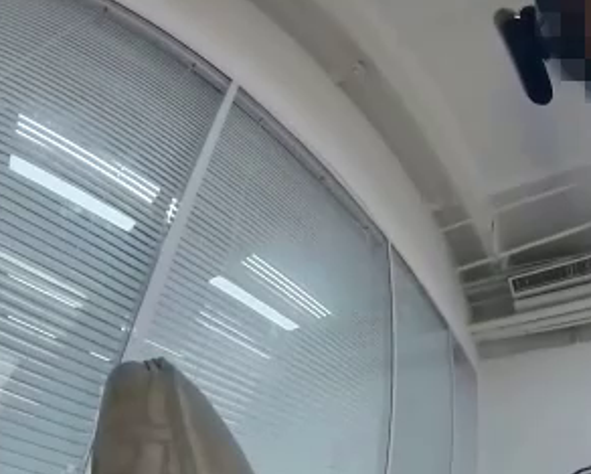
point column 270, row 140 z-depth:
125 centimetres
estimated depth of point column 229, row 373:
62 centimetres
depth to point column 363, row 278:
134 centimetres
which nearer point column 15, row 126 or point column 363, row 369:
point column 15, row 126
camera-to-point column 343, row 235 distance:
136 centimetres
point column 373, row 412 depth (from camera):
103 centimetres
point column 363, row 369 → point column 373, row 412 length:
17 centimetres
real distance point column 363, row 278 to point column 229, row 373:
85 centimetres
